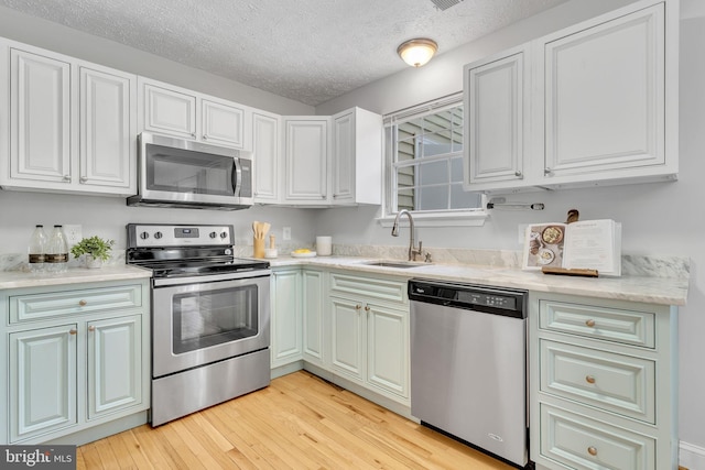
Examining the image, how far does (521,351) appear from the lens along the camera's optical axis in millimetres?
1691

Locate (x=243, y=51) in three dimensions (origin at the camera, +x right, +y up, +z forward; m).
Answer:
(-0.84, 1.42, 2.79)

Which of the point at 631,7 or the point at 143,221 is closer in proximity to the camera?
the point at 631,7

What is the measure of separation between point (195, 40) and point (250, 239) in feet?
5.39

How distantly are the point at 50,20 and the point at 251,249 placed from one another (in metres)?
2.11

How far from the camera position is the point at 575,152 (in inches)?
73.2

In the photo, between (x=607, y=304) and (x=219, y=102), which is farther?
(x=219, y=102)

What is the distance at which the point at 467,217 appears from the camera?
2633 mm

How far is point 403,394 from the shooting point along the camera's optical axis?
2213 millimetres

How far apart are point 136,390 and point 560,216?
8.95ft

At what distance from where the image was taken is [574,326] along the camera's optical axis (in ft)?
5.08

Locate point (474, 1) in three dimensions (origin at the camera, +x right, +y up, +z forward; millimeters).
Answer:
(737, 1414, 2182)

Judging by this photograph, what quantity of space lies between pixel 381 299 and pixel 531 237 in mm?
988

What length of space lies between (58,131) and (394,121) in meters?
2.42

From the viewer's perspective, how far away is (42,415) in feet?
5.99

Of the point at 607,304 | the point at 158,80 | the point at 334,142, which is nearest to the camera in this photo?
the point at 607,304

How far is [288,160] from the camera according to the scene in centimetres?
329

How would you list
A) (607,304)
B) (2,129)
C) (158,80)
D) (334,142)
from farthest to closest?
(334,142), (158,80), (2,129), (607,304)

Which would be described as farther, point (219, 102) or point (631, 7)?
point (219, 102)

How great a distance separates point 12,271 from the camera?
2.20 meters

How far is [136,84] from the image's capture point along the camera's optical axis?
241 cm

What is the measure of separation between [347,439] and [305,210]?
7.73 ft

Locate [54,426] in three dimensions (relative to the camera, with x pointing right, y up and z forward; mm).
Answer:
(-1533, -986, 1854)
